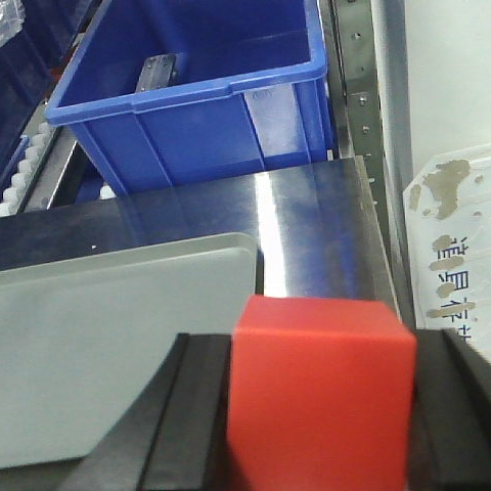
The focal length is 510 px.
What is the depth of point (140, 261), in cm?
57.2
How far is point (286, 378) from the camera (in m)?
0.09
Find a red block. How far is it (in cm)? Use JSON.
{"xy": [319, 384], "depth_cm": 9.0}
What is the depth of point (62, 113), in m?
0.59
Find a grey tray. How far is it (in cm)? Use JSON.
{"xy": [100, 327], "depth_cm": 51.0}
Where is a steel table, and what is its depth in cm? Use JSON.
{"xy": [305, 215], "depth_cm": 59.3}
